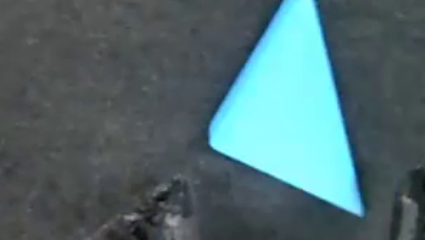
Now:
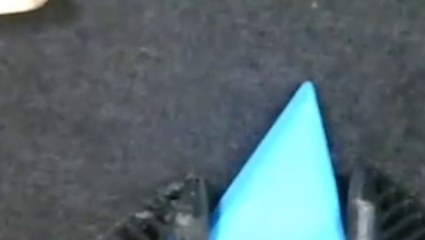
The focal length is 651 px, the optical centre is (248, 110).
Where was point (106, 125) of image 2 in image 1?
[141, 48]
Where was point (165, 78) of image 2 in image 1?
out of view
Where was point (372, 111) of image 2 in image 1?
[391, 3]
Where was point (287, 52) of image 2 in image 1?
out of view
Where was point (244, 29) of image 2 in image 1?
out of view
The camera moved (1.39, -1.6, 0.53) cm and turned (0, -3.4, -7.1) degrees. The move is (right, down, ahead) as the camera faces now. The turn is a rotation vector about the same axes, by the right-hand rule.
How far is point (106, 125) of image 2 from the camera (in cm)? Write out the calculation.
Match in image 1: (141, 48)
Lens distortion: small
Corrected for the turn = (141, 48) rotated by (0, 3.4, 7.1) degrees = (189, 38)
Disparity in y = 38 - 125 = -87 px
Pixels from centre = 38 - 110 = -72 px
Depth = (focal length · move down - pixels from centre · move ahead) / disparity = (651 · (-1.6) - (-72) · 0.53) / (-87) = (-1041.6 - (-38.16)) / (-87) = -1003.44 / (-87) = 11.5 cm
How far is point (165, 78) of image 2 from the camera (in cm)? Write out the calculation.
Match in image 1: out of view, so can't triangulate
Depth by eye ≈ 11.0 cm
